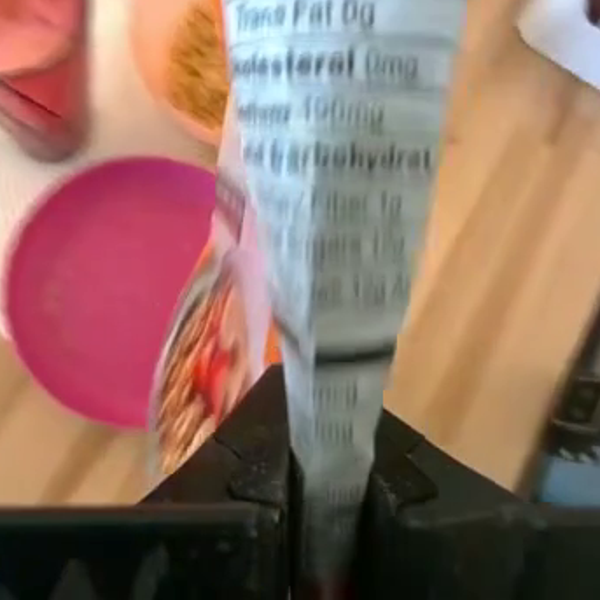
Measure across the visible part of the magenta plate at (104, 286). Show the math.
Actual span ≈ 18.0 cm
Opposite edges: (57, 398), (138, 158)
Apparent span = √((138 - 57)² + (398 - 158)²) = 253 px
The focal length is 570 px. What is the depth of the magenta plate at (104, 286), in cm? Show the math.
Depth = focal length × actual span / apparent span = 570 × 18.0 / 253 = 40.6 cm
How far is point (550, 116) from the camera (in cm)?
50.9
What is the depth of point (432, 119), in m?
0.059
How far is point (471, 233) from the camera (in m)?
0.481
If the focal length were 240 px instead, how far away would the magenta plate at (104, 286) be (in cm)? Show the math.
Depth = focal length × actual span / apparent span = 240 × 18.0 / 253 = 17.1 cm
